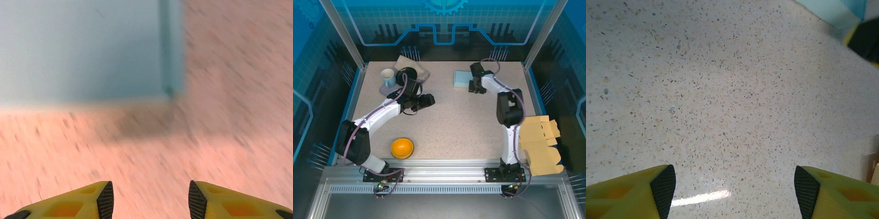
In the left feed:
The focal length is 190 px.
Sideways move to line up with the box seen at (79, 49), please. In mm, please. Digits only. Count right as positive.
-31
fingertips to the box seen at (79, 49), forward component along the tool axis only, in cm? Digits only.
1.8
